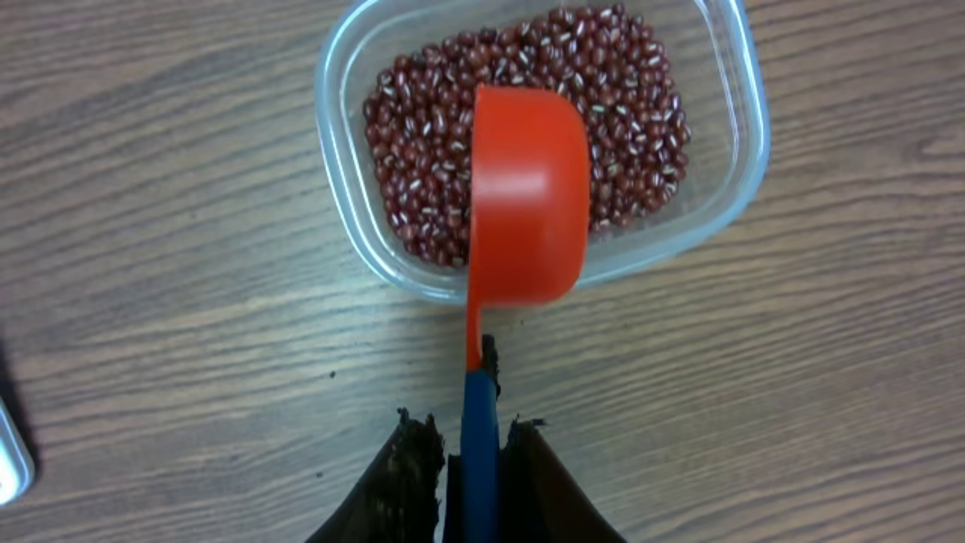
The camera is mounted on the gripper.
Operator: Checking alignment with the scoop: does the arm go left or right? Tell me briefly.
Robot: Looks like right.
Operator: Ignoring left-right and up-down, how far ahead of the fingers along the gripper's pointing direction is the scoop? Answer in a sentence.
Robot: The scoop is 5.7 cm ahead.
